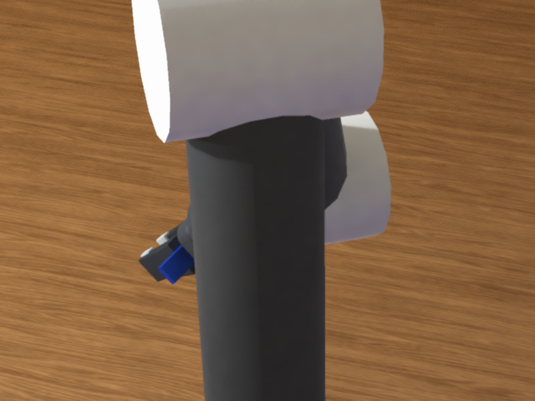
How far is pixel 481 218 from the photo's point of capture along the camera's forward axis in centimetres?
212.5

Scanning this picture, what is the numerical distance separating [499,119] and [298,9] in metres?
2.087

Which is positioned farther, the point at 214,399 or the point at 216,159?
the point at 214,399

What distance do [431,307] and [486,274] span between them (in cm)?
14.9

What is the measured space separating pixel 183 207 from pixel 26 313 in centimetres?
40.9

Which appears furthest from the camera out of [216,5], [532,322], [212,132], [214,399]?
[532,322]

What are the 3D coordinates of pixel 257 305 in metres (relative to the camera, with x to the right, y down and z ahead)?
(-0.005, 0.045, 0.444)

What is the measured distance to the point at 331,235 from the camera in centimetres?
59.0

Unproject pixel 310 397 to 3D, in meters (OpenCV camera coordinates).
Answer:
(0.020, 0.092, 0.480)

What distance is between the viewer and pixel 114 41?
8.569ft

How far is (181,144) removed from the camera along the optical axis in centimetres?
228.9

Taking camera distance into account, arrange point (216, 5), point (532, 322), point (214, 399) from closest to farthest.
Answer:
point (216, 5) → point (214, 399) → point (532, 322)

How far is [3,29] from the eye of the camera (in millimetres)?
2639

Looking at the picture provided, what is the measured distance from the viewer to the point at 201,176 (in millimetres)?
427

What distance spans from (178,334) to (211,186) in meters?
1.457

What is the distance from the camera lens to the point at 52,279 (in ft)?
6.404

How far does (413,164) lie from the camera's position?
7.402ft

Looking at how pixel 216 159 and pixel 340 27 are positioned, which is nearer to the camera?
pixel 340 27

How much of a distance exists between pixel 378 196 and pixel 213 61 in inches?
8.88

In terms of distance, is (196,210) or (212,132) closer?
(212,132)

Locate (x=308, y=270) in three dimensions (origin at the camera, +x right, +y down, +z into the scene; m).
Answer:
(0.018, 0.030, 0.446)

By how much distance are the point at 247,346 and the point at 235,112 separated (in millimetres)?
116

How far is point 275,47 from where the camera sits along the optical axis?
0.381m
